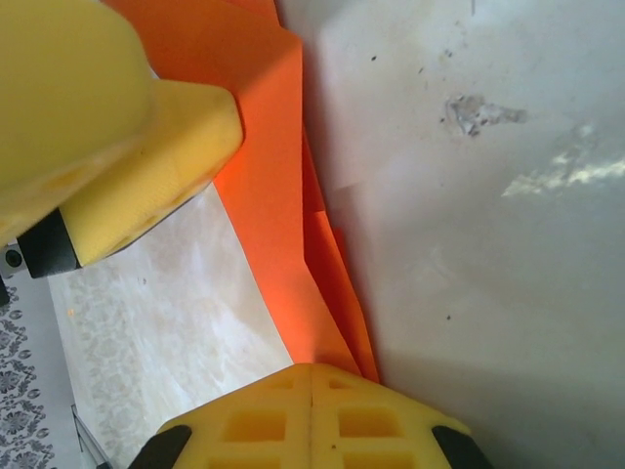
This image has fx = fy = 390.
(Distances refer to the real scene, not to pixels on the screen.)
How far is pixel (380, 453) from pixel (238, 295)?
about 7.6 centimeters
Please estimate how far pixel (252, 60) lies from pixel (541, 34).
about 5.8 centimeters
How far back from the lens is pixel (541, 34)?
about 5.1 centimeters
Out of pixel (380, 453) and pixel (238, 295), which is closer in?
pixel (380, 453)
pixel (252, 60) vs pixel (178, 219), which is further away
pixel (178, 219)
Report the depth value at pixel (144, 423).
about 24.7 centimeters
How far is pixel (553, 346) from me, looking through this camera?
about 5.6 centimeters
